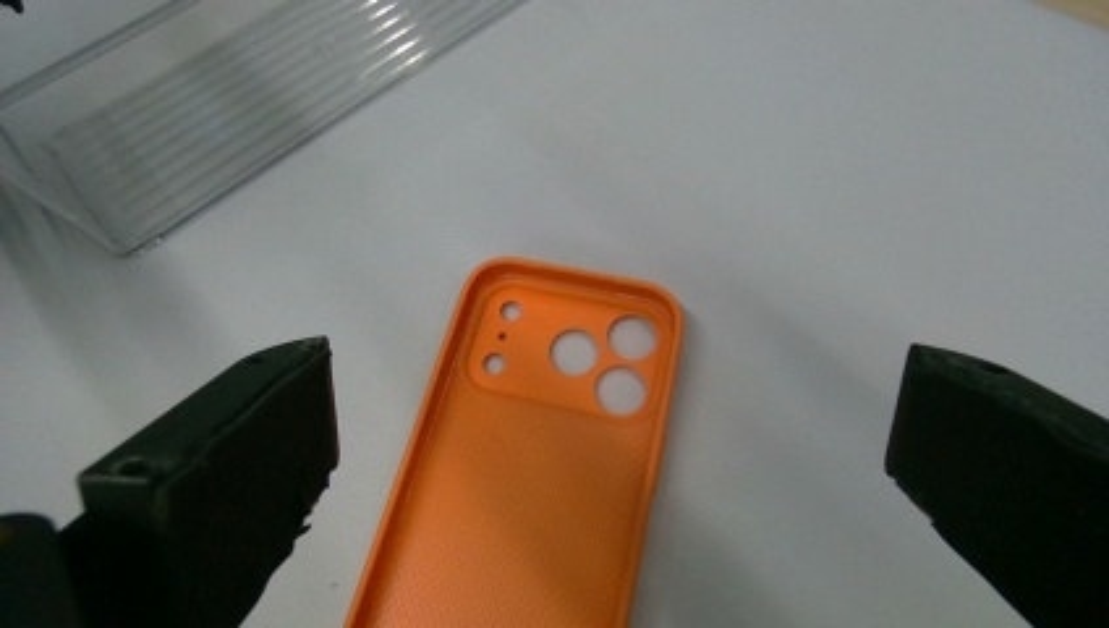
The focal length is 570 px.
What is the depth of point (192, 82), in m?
0.28
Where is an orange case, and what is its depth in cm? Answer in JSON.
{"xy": [513, 529], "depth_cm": 17.2}
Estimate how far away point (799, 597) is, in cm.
15.9
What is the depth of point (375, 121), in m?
0.26
